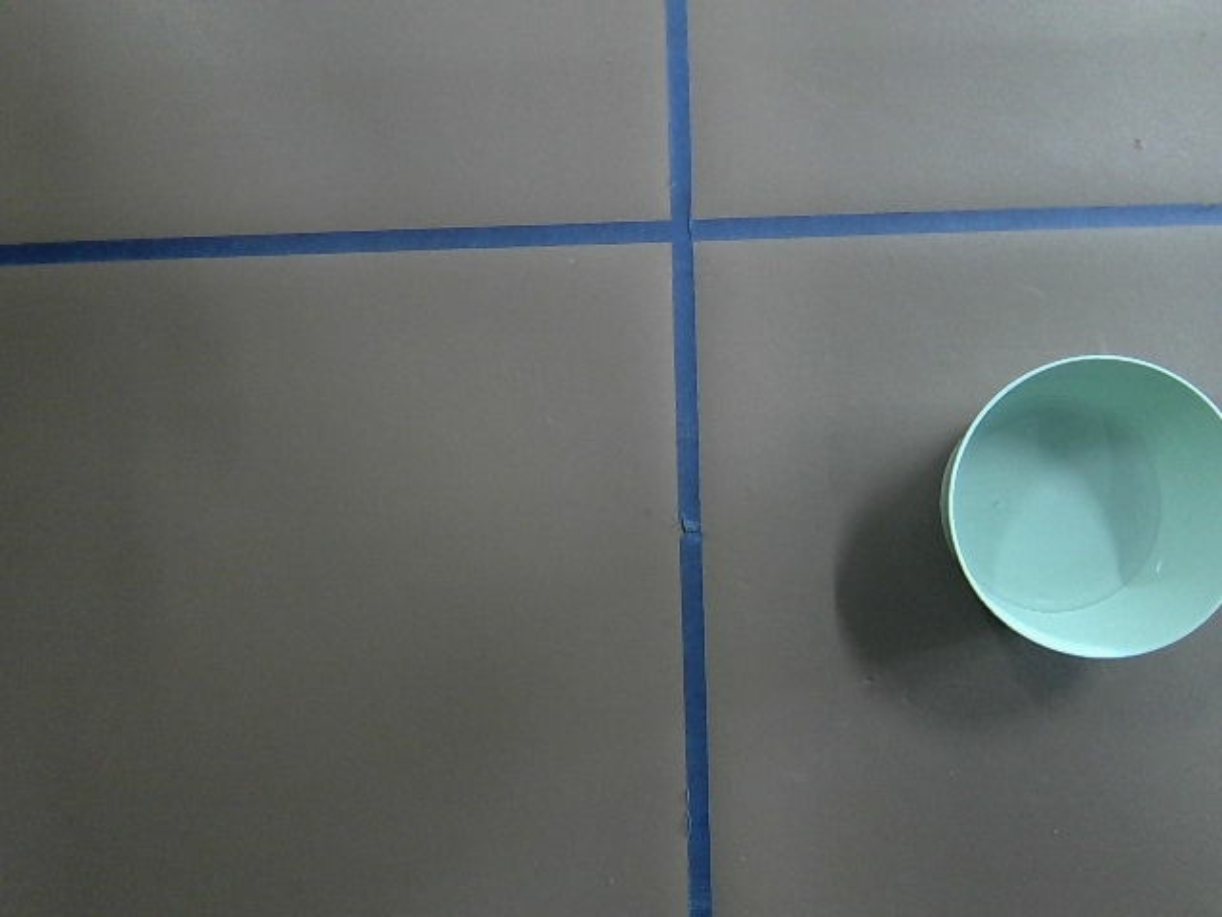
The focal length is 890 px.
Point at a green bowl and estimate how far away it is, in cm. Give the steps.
Pixel: (1083, 478)
Endpoints: (1081, 358), (1081, 654)
Apparent span = 654 - 358 = 296 px
Actual span ~ 12.0 cm
Distance from the camera = focal length * actual span / apparent span = 890 * 12.0 / 296 = 36.1 cm
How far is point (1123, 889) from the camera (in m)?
0.392
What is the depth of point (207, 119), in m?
0.409
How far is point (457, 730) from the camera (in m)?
0.399
